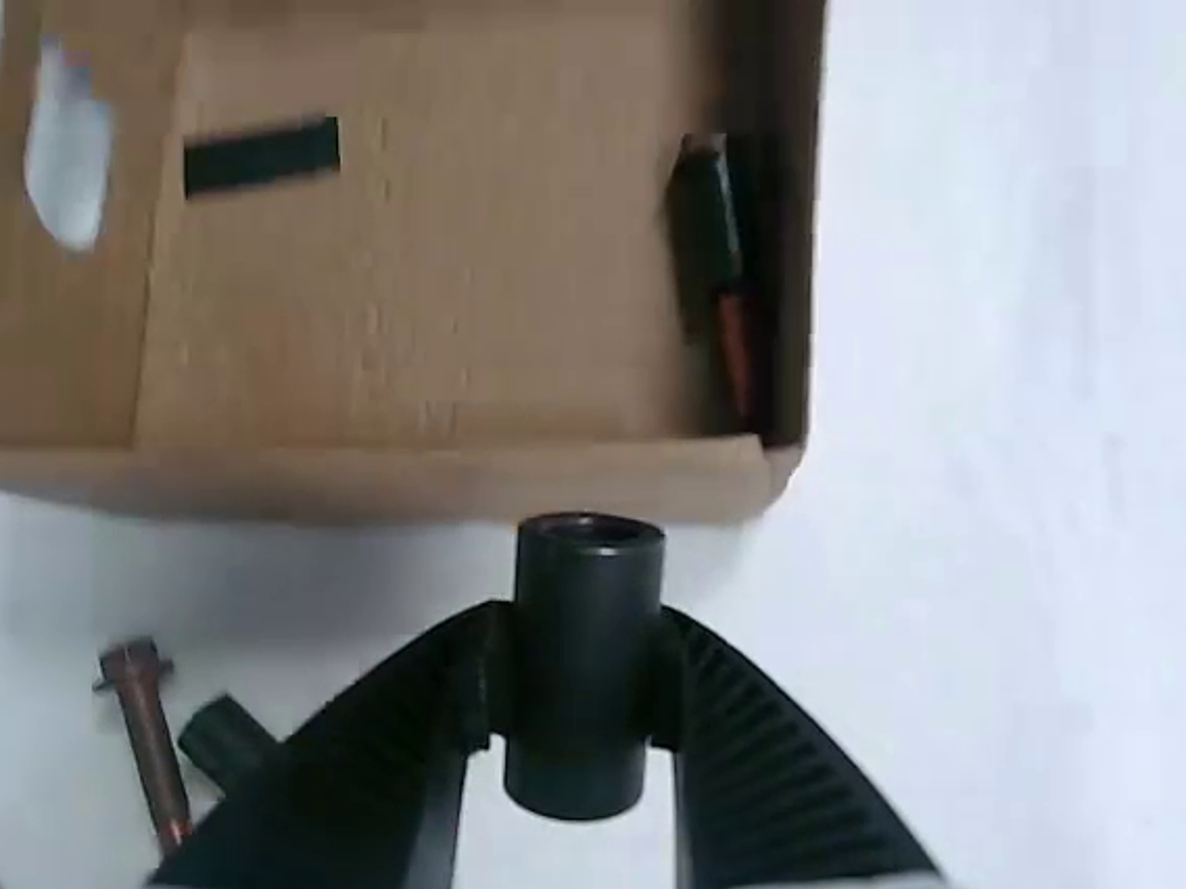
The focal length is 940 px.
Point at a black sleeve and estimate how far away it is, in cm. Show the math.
Position in the image: (583, 629)
Endpoints: (562, 818), (590, 515)
Size in pixels = sqrt((590 - 562)**2 + (818 - 515)**2) = 304 px
True size ~ 4.3 cm
Distance = focal length * true size / size in pixels = 940 * 4.3 / 304 = 13.3 cm
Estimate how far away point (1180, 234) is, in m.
0.227
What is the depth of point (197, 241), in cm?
26.4
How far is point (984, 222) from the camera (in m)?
0.234
